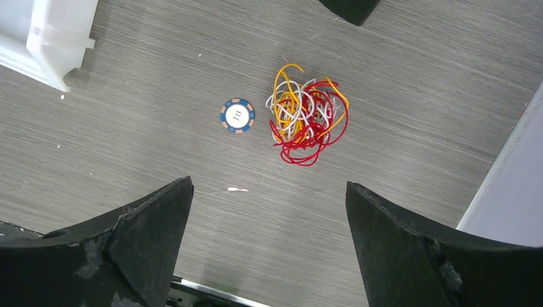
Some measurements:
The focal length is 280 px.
Operator: From this vantage point, how far off is point x=385, y=166?
Robot: 13.3 inches
Operator: Order point x=230, y=252 and point x=293, y=123 by distance to the camera: which is closest?
Robot: point x=293, y=123
Operator: Estimate the distance between the camera and point x=130, y=183.
Robot: 13.8 inches
Operator: Tell me if point x=408, y=27 is beyond 20 inches from the camera. Return a boolean.
Robot: false
Operator: Under 20 inches from the camera, point x=522, y=134? Return a boolean.
Robot: true
